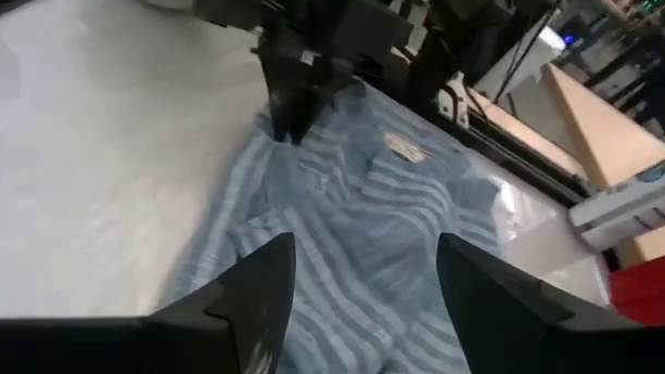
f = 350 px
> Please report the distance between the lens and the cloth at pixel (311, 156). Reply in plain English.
The camera depth at the cloth at pixel (311, 156) is 305 millimeters.
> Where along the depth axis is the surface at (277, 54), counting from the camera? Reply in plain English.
The range from the camera to the surface at (277, 54) is 255 millimeters.
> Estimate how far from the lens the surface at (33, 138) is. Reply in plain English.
In this image, the depth of the surface at (33, 138) is roughly 212 millimeters.
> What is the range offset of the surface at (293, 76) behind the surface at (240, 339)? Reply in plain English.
The extra depth of the surface at (293, 76) over the surface at (240, 339) is 216 millimeters.
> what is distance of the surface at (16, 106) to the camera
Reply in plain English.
The surface at (16, 106) is at a depth of 218 millimeters.
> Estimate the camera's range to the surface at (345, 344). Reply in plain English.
As far as I can tell, the surface at (345, 344) is 222 millimeters from the camera.
